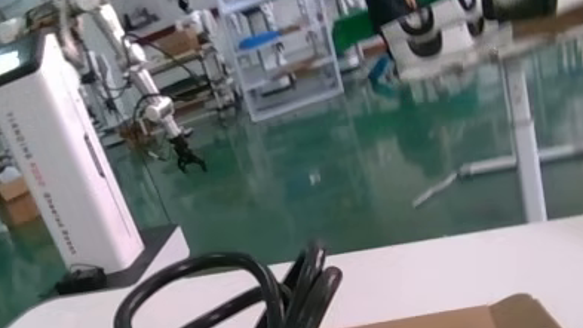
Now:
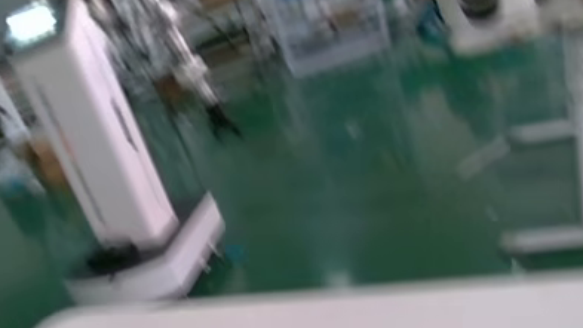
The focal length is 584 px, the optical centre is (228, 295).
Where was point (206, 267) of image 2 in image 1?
hidden
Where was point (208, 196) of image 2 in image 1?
[177, 230]
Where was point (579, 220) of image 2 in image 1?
hidden
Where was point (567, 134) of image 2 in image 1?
[510, 164]
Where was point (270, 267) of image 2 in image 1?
hidden
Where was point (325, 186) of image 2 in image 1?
[288, 222]
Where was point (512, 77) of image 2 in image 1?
[459, 123]
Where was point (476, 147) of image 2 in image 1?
[429, 186]
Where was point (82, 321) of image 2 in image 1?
[62, 303]
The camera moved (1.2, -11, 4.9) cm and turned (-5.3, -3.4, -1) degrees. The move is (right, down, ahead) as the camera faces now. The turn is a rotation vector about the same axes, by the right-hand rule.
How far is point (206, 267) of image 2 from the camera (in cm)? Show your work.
Match in image 1: hidden, so can't triangulate
Estimated depth ≈ 248.9 cm
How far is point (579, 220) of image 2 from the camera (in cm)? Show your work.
Match in image 1: hidden, so can't triangulate
Estimated depth ≈ 187.2 cm
